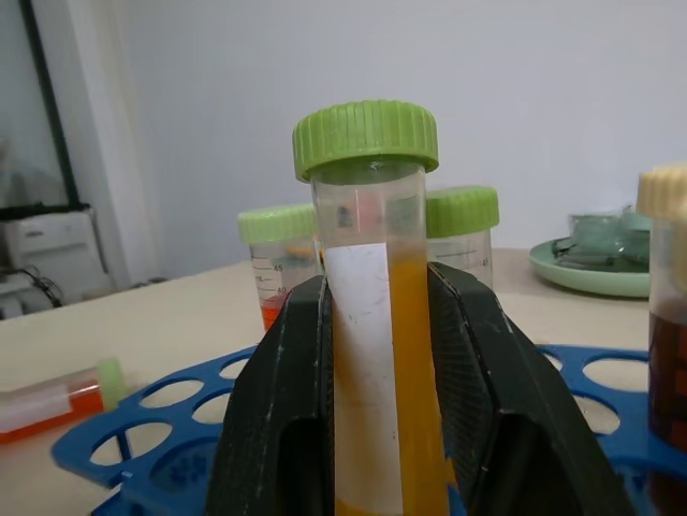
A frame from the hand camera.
what is distance of the yellow tube at (376,324) to the camera
(in centimeters) -> around 8.6 cm
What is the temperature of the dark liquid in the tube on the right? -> I can't tell the temperature of the dark liquid from a photo.
How far is the yellow tube at (376,324) away from point (165,498)? (in centimeters) -> around 8.4 cm
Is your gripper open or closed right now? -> Closed around a tube.
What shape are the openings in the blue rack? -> The openings in the blue rack are round.
